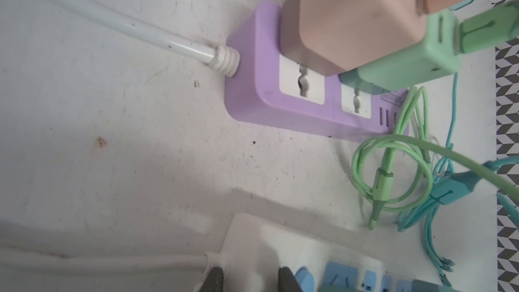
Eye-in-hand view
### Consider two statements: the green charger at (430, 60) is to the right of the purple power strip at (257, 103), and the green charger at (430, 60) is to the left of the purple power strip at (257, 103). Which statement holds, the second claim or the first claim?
the first claim

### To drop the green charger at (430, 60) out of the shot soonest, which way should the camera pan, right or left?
left

